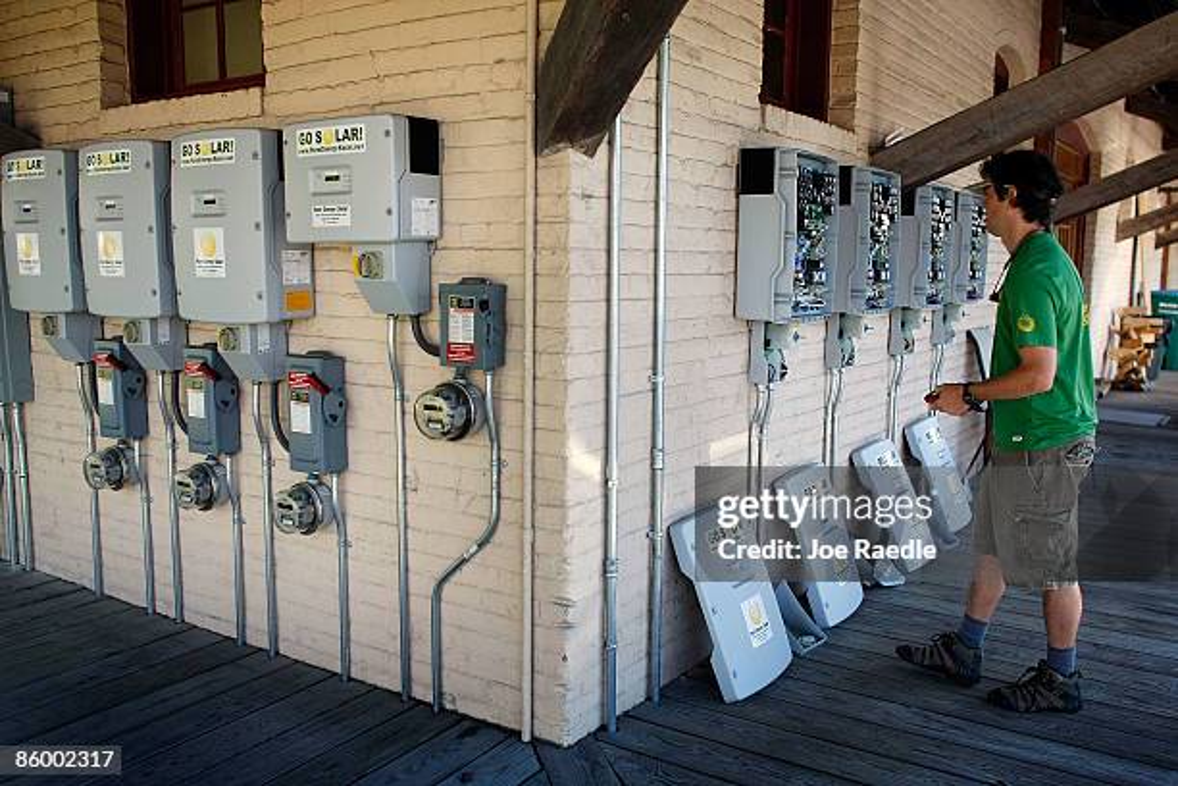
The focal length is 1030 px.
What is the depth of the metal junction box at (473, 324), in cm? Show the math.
Edge pixels: (473, 277), (473, 369)
True size ≈ 30.8 cm
Apparent size = 369 - 277 = 92 px
Depth = focal length * true size / apparent size = 1030 * 30.8 / 92 = 344.8 cm
